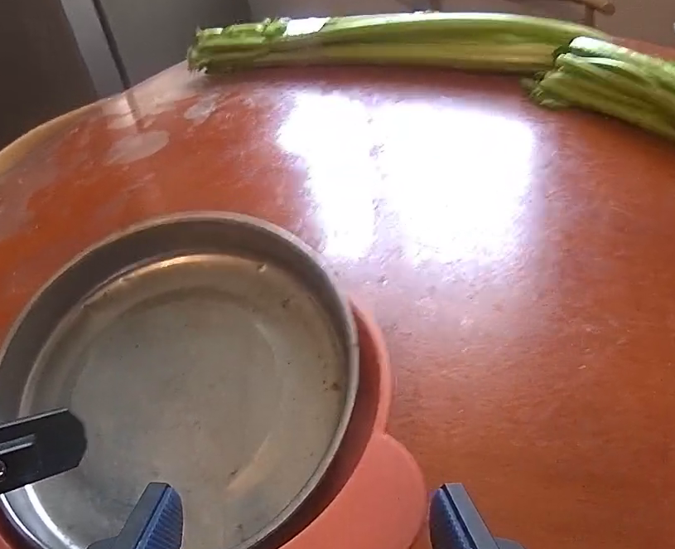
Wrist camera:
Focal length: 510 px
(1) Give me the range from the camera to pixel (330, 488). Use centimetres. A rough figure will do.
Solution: 13 cm
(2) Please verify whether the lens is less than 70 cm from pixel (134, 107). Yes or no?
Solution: Yes
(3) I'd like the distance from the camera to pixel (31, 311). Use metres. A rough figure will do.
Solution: 0.18 m
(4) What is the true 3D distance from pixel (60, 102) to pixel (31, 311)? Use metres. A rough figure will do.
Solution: 0.81 m
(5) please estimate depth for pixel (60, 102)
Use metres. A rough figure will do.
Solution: 0.81 m
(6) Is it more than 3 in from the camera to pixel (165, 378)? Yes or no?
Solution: Yes
